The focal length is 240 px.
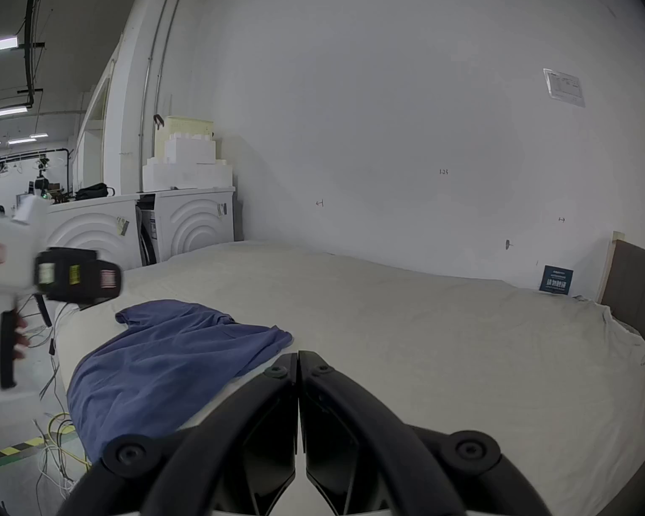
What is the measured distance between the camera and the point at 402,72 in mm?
894

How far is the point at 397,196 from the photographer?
1.085 metres

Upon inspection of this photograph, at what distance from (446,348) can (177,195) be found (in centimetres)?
132.9

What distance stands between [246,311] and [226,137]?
1484 millimetres

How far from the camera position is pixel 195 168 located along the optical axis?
120.6 centimetres

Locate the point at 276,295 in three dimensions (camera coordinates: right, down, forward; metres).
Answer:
(-0.142, 0.116, 0.724)

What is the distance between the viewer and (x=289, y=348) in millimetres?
488

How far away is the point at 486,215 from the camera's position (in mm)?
896

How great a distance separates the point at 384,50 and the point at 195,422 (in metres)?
1.531

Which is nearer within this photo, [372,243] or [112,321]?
[112,321]

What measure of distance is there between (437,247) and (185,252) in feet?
4.066

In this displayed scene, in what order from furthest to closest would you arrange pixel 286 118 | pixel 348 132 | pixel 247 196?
pixel 247 196, pixel 286 118, pixel 348 132

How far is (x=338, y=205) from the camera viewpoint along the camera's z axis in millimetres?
1247

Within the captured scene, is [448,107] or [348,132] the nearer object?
[448,107]

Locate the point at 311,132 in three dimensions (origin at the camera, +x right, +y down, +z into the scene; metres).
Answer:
(-0.054, -0.699, 1.215)

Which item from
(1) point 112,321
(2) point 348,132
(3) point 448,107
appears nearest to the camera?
(1) point 112,321

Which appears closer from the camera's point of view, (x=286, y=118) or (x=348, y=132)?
(x=348, y=132)

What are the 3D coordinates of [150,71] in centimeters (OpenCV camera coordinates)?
(-144.5, -162.0, 126.8)

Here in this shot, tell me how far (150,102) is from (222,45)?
0.784 meters

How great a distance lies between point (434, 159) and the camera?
95.5 cm

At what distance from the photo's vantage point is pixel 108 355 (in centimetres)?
33.6

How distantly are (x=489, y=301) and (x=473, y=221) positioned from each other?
15.41 inches

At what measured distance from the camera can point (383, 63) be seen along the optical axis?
3.020ft
